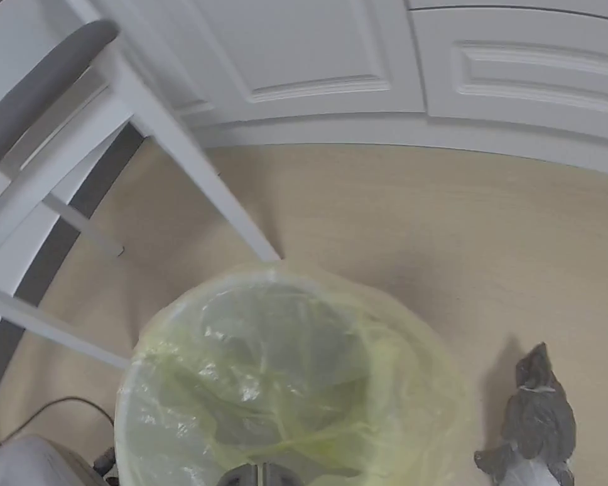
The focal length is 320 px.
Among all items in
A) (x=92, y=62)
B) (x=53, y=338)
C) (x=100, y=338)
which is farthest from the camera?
(x=100, y=338)

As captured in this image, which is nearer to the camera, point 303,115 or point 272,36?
point 272,36

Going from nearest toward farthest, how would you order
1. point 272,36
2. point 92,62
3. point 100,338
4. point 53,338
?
point 92,62
point 53,338
point 272,36
point 100,338

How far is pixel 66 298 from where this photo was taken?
2.562ft

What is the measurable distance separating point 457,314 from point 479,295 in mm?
42

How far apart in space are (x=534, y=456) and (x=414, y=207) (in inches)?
15.84

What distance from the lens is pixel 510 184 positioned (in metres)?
0.51

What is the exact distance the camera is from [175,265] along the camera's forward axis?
0.67m

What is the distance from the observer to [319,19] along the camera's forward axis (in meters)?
0.46

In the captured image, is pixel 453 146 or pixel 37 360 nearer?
pixel 453 146

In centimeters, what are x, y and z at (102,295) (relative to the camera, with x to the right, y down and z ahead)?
(-50.8, 12.0, 71.8)

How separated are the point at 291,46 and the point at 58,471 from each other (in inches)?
26.99

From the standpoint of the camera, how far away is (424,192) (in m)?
0.56

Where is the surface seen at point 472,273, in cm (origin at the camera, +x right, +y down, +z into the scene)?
(24.3, 3.7, 44.8)

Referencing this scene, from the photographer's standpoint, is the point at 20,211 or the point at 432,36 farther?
the point at 432,36

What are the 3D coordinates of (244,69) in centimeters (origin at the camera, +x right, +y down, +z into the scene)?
(-10.5, -33.8, 59.6)

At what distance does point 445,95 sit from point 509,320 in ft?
1.14

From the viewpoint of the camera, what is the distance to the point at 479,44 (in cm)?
40.0

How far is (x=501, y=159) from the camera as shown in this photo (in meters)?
0.54

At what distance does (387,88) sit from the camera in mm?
529

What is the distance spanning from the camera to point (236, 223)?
453 millimetres

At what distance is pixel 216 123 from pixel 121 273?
0.44m

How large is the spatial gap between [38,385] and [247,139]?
2.793ft
